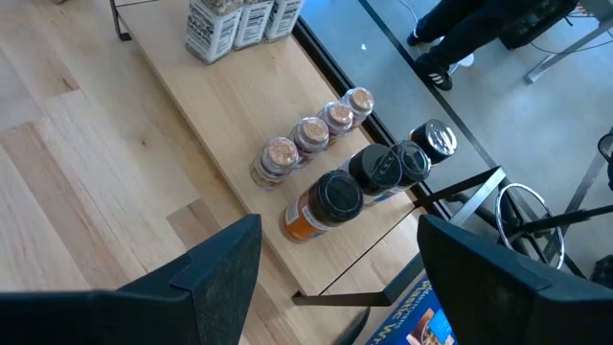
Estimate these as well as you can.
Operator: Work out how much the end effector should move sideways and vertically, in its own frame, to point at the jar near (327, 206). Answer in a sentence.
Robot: It's 0.001 meters right and 0.056 meters down in the gripper's frame.
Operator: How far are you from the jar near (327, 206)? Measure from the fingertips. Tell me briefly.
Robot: Something like 0.139 meters.
